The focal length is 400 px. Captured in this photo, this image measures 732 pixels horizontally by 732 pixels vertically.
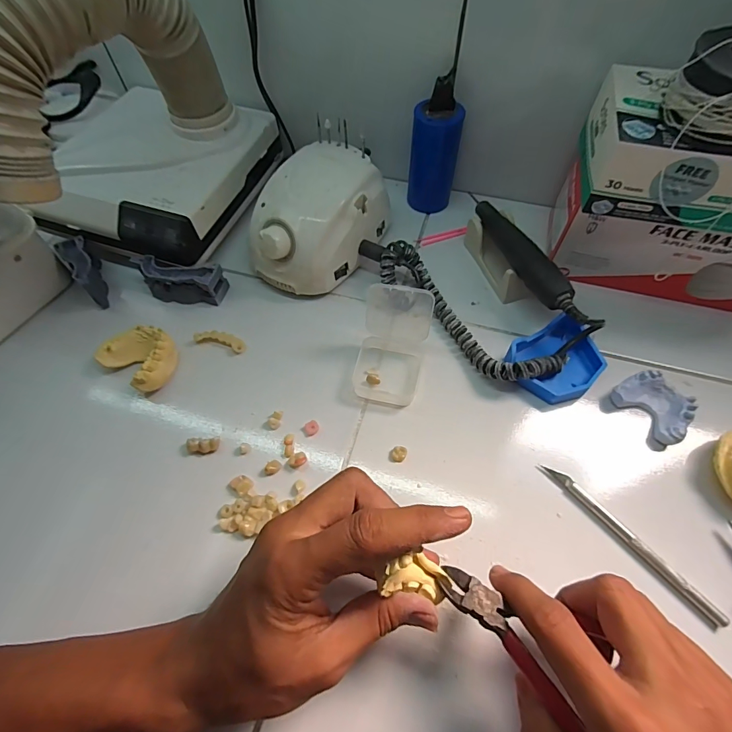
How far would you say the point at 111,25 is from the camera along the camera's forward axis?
0.281m

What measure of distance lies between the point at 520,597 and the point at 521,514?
3.50 inches

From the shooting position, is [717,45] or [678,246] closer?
[717,45]

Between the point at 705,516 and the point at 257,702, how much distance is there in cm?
32.1

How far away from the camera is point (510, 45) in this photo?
431mm

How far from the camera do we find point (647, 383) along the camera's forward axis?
0.332 m

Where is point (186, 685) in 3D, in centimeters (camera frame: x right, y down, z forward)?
(-9.1, 16.1, 20.3)

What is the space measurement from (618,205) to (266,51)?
364 millimetres

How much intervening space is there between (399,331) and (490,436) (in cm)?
12.7

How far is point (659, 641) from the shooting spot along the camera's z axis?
7.52 inches

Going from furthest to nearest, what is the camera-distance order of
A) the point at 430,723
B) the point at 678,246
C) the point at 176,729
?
1. the point at 678,246
2. the point at 430,723
3. the point at 176,729

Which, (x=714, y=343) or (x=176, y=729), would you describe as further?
(x=714, y=343)

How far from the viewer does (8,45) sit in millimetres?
235

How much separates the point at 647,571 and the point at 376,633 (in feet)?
0.648

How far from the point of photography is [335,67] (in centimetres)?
42.1

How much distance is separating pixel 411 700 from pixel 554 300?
0.310m

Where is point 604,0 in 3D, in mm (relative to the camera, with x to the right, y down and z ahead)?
(233, -358, 392)

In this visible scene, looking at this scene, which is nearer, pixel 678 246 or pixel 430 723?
pixel 430 723

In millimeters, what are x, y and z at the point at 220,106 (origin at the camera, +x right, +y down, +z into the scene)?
(-148, -265, 410)

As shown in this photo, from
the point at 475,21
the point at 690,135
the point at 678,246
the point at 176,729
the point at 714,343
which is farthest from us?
the point at 475,21

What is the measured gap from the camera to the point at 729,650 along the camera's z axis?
9.98 inches

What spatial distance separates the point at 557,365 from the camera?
0.338 m

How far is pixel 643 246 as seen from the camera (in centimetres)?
35.1
